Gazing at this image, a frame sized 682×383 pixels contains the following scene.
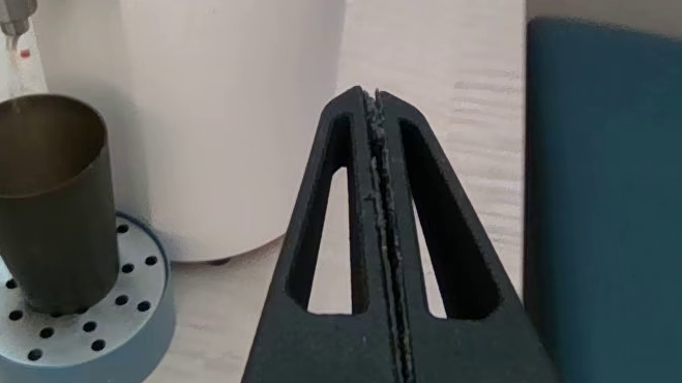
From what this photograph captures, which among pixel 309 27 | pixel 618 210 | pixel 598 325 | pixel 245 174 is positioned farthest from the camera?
pixel 618 210

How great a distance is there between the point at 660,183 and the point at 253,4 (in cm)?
84.9

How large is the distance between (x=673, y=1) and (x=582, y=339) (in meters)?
0.811

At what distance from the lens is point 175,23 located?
0.329 m

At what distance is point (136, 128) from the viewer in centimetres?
38.5

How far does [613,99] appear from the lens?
113.8cm

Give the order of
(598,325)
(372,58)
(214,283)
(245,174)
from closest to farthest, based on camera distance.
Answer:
(245,174) < (214,283) < (372,58) < (598,325)

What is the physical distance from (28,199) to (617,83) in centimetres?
108.5

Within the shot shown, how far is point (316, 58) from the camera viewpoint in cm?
39.9

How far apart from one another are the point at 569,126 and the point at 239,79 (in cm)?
82.8

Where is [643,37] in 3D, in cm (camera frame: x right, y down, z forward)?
(57.6, -29.5, 128.2)

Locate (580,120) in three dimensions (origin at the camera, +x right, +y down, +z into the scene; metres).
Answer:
(0.385, -0.116, 1.092)

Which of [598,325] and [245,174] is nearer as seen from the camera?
[245,174]

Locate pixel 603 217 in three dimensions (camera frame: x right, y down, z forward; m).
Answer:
(0.362, 0.035, 0.946)

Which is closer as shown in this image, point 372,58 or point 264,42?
point 264,42

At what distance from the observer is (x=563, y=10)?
1349 mm

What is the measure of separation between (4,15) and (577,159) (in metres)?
0.896

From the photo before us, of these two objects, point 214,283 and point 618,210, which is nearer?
point 214,283

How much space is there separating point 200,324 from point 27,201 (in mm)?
172

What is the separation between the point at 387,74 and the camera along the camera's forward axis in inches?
26.09

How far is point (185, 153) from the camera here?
396 mm

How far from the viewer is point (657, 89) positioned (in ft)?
3.825

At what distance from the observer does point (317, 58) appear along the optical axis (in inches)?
15.71
